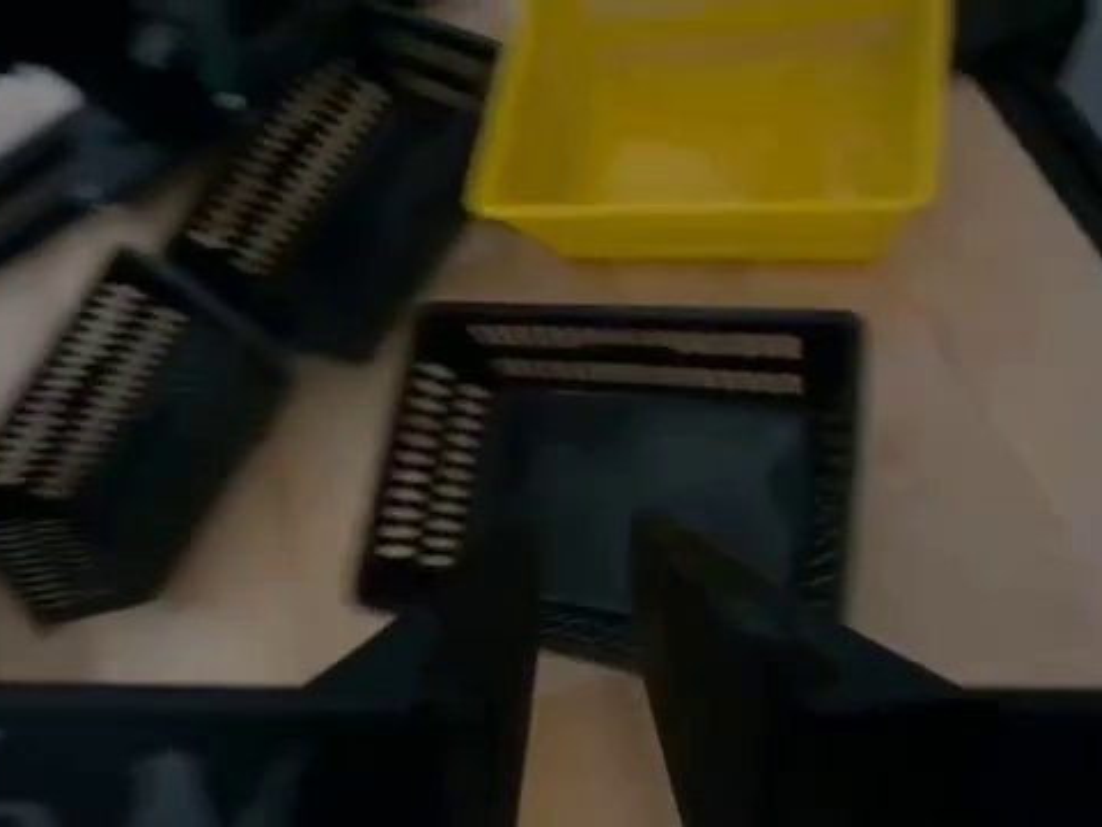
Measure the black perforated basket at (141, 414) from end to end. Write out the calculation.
True size: about 15.6 cm
Edge pixels: (19, 596), (210, 310)
Size in the image = sqrt((210 - 19)^2 + (596 - 310)^2) = 344 px
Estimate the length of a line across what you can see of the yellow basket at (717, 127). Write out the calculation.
True size: about 15.7 cm
Edge pixels: (485, 130), (942, 130)
Size in the image = 942 - 485 = 457 px
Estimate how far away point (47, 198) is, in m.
0.484
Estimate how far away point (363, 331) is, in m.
0.359
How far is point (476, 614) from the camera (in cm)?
7.1
